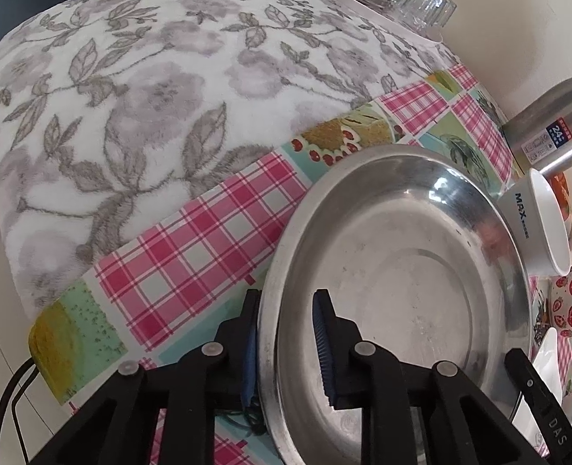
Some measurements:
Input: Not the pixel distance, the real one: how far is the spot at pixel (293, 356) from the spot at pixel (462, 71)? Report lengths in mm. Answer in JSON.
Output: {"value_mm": 515}
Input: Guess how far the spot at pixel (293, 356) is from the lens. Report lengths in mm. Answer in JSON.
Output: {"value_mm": 121}
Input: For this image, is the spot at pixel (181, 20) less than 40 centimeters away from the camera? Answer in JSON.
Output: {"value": true}
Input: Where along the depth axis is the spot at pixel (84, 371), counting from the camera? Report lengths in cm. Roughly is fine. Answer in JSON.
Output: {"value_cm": 9}
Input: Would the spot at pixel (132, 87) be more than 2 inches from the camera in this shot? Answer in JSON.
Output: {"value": true}
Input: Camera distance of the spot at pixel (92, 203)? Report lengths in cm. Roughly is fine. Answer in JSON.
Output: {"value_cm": 12}
